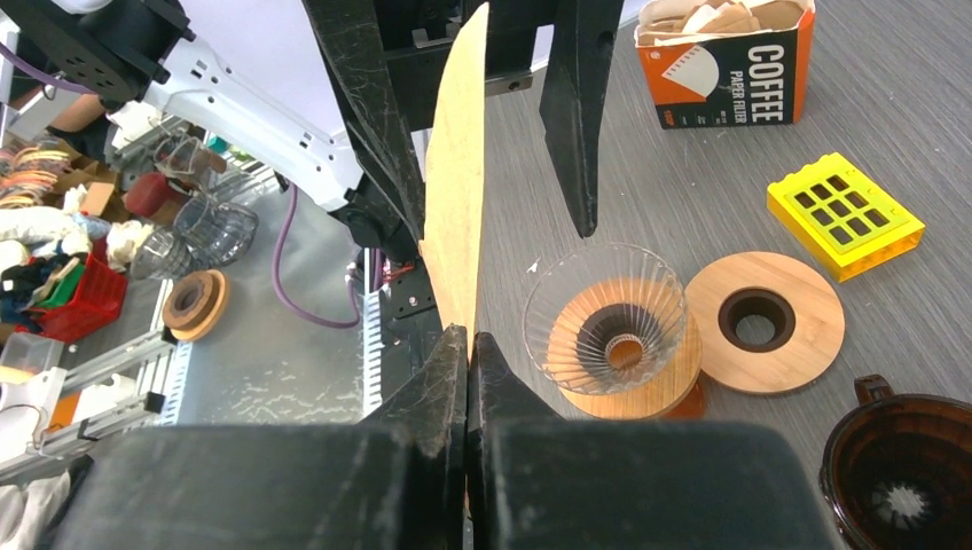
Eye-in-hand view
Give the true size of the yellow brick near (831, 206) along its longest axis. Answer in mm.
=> 100 millimetres
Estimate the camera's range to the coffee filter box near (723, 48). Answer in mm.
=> 436 millimetres
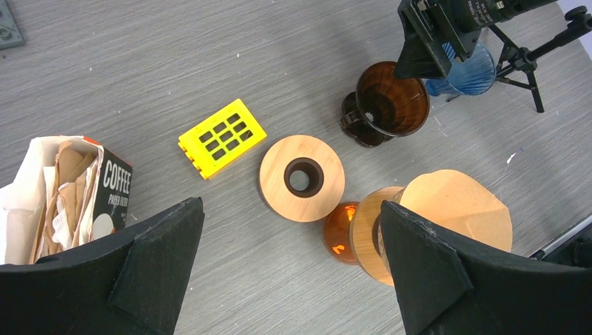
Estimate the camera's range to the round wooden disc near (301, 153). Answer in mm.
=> 418 millimetres
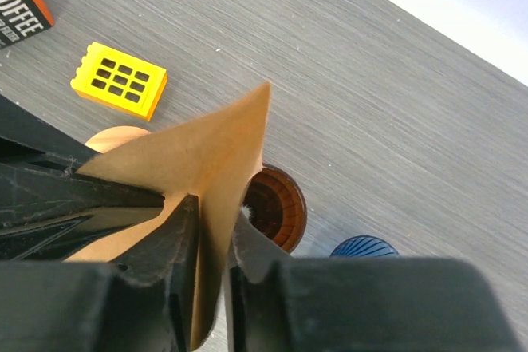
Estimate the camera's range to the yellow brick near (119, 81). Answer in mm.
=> 418 millimetres
